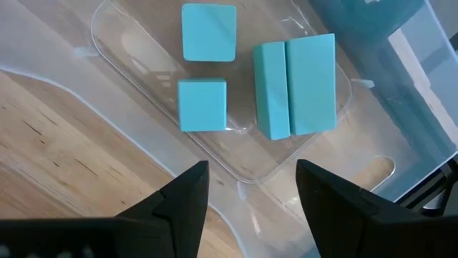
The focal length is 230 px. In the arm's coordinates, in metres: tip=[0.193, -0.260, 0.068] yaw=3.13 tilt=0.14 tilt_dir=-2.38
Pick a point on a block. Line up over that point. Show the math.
Block: pixel (209, 18)
Where the gripper would land: (235, 125)
Error right in the picture ≈ -0.021 m
Error up in the picture ≈ 0.072 m
Picture right, in the arm's axes = (cos(yaw), sin(yaw)) = (cos(3.13), sin(3.13)) = (-1.000, 0.012)
Picture up, in the arm's axes = (-sin(yaw), cos(yaw)) = (-0.012, -1.000)
Move = error right × picture right + error up × picture up = -0.021 × (-1.000, 0.012) + 0.072 × (-0.012, -1.000) = (0.020, -0.072) m
Target = tip + move = (0.193, -0.260) + (0.020, -0.072) = (0.213, -0.332) m
Length of the move = √(0.020² + (-0.072)²) = 0.075 m
Lined up before moving (within 0.02 m)? 0.075 ≥ 0.02, so no
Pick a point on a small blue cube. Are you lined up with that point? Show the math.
Small blue cube: pixel (201, 92)
Where the gripper would land: (235, 125)
Error right in the picture ≈ -0.026 m
Error up in the picture ≈ 0.032 m
Picture right, in the arm's axes = (cos(yaw), sin(yaw)) = (cos(3.13), sin(3.13)) = (-1.000, 0.012)
Picture up, in the arm's axes = (-sin(yaw), cos(yaw)) = (-0.012, -1.000)
Move = error right × picture right + error up × picture up = -0.026 × (-1.000, 0.012) + 0.032 × (-0.012, -1.000) = (0.026, -0.032) m
Target = tip + move = (0.193, -0.260) + (0.026, -0.032) = (0.219, -0.292) m
Length of the move = √(0.026² + (-0.032)²) = 0.041 m
Lined up (within 0.02 m)? 0.041 ≥ 0.02, so no
